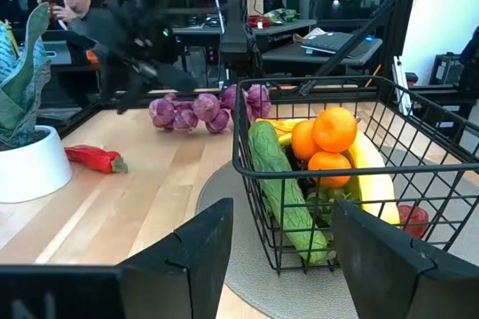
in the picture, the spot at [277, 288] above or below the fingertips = below
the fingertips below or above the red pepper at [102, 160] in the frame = below
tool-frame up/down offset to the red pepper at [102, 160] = 9.0 cm down
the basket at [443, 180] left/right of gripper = right
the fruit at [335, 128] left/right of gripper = right
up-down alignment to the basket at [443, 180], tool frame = 9.1 cm down
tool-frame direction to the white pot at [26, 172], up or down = down
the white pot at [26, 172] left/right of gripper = left
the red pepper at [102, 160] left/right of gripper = left
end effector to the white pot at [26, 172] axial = 24.4 cm
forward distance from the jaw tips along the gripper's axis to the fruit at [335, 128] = 18.5 cm
